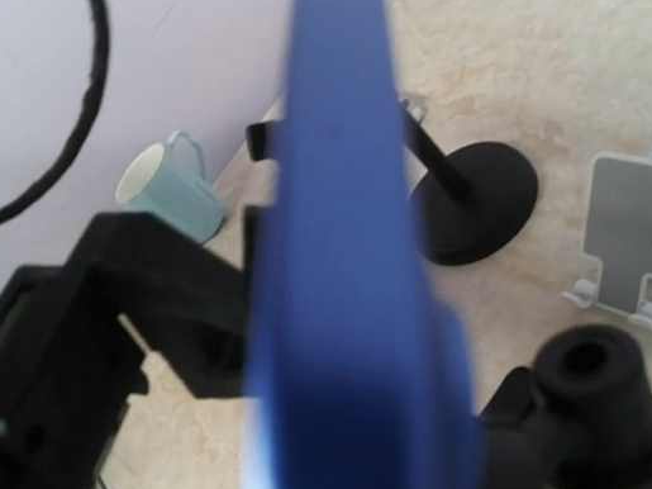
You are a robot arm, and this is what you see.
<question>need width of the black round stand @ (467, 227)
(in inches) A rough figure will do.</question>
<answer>4 in</answer>
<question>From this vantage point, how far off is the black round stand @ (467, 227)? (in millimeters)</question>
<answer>483 mm</answer>
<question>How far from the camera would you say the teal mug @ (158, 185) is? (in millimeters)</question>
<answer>675 mm</answer>
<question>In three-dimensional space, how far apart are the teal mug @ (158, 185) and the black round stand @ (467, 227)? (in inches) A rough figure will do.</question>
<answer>14 in</answer>
